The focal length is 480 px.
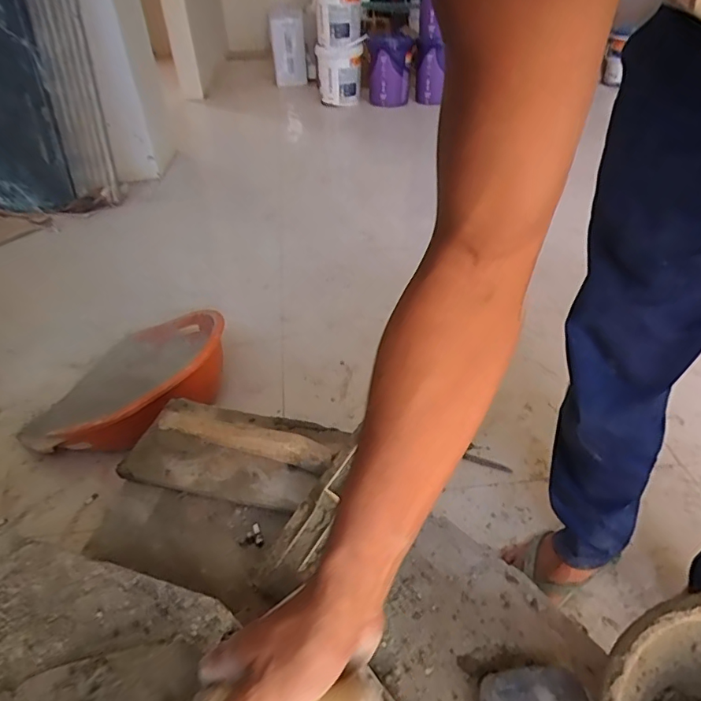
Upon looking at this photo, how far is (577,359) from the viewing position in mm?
573

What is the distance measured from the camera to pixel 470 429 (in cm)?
35.1

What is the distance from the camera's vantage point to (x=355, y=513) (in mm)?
318

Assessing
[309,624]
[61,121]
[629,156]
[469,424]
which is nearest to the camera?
[309,624]

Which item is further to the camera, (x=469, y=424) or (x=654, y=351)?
(x=654, y=351)

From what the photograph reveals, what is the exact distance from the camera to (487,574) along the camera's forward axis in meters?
0.64

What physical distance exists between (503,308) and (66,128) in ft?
6.38

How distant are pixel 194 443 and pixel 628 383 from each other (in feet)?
2.04

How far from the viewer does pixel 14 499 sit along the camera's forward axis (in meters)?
0.91

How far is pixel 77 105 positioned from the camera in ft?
5.98

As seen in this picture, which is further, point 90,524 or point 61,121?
point 61,121

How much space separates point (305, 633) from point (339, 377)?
35.10 inches

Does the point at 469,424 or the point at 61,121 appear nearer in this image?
the point at 469,424

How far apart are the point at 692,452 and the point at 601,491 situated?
463 millimetres

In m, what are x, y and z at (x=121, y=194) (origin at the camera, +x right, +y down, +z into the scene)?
(-0.946, -0.646, 1.982)

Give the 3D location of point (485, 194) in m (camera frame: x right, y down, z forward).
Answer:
(0.079, -0.091, 0.281)

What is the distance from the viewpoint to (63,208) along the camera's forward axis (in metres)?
1.82

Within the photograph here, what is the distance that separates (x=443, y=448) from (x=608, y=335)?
304 mm

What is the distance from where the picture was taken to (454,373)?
34.1 centimetres

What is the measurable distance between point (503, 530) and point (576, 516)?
6.60 inches

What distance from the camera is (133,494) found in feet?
2.40

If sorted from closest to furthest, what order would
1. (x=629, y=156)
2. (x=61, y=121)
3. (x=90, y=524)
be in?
(x=629, y=156) → (x=90, y=524) → (x=61, y=121)

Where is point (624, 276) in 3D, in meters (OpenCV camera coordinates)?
(0.286, -0.077, 0.500)
